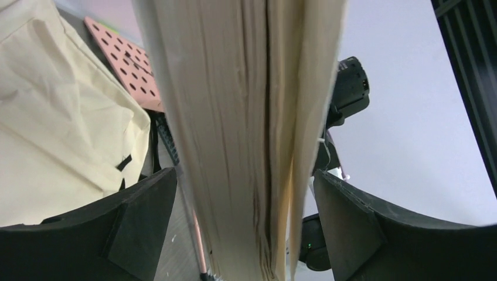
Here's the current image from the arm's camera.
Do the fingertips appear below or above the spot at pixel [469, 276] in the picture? Above
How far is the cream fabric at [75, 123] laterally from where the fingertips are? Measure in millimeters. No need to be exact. Left by 244 millimetres
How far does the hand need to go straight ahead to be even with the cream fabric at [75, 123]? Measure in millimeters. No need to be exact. Around 170 millimetres
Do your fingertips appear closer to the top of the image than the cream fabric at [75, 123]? No
